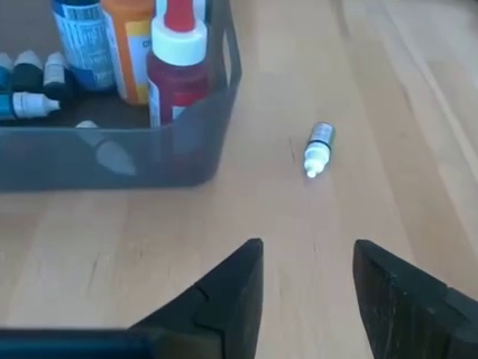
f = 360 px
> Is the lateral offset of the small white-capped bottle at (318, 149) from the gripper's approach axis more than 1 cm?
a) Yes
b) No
a
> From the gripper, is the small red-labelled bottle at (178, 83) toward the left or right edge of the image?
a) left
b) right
a
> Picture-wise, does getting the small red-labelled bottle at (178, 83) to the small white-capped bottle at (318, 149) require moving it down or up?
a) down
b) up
a
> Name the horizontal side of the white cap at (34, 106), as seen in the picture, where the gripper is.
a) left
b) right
b
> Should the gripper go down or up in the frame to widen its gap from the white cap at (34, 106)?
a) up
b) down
b
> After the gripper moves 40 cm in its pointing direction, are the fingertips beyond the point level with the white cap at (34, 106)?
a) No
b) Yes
b
